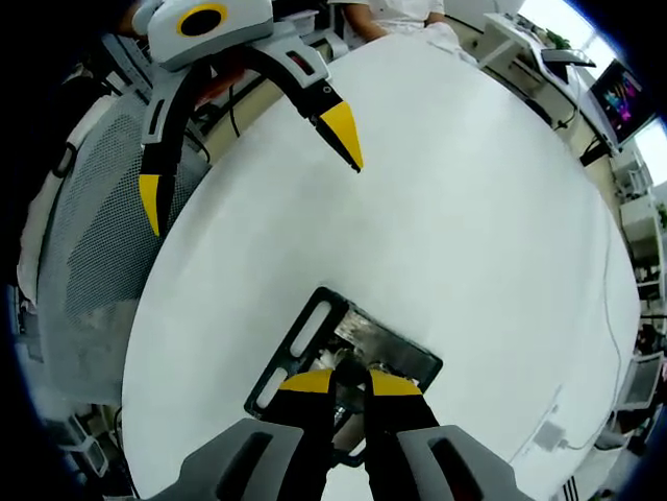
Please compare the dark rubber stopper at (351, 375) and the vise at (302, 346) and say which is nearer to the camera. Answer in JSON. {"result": "dark rubber stopper"}
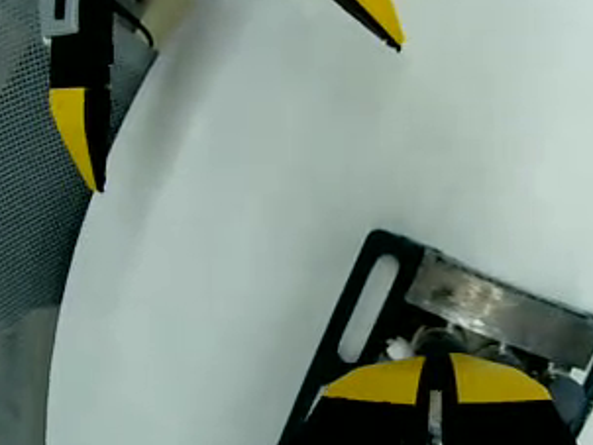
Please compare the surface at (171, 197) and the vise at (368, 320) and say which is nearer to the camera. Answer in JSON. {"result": "vise at (368, 320)"}
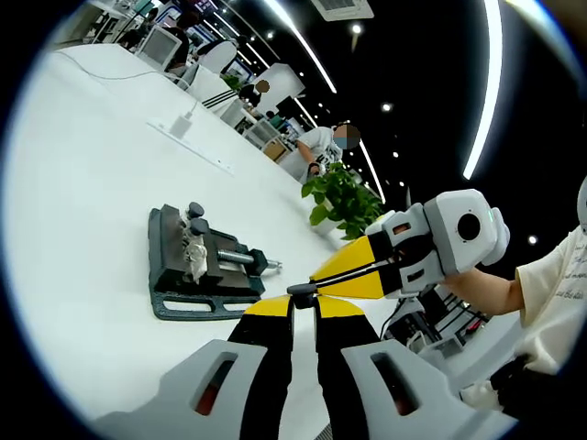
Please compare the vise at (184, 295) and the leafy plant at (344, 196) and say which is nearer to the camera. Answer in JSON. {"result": "vise"}
